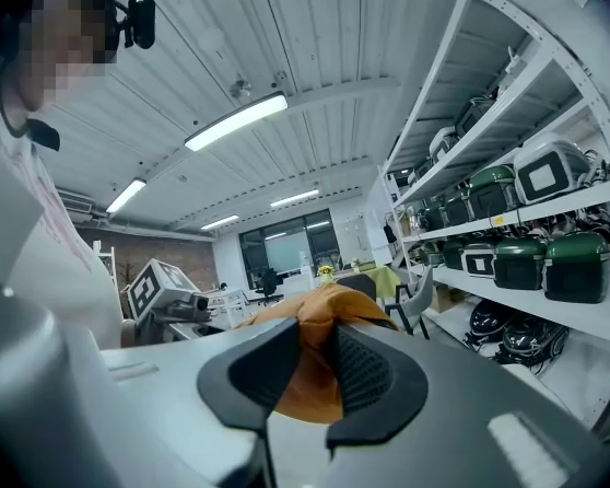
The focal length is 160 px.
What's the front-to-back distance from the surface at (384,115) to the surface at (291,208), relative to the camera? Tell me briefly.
Just about 2.76 meters.
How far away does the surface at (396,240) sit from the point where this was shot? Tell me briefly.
It's 4.56 meters away.
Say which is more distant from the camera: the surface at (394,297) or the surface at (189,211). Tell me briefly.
My answer is the surface at (189,211).
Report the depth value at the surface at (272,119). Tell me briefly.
I'd estimate 1.69 meters.
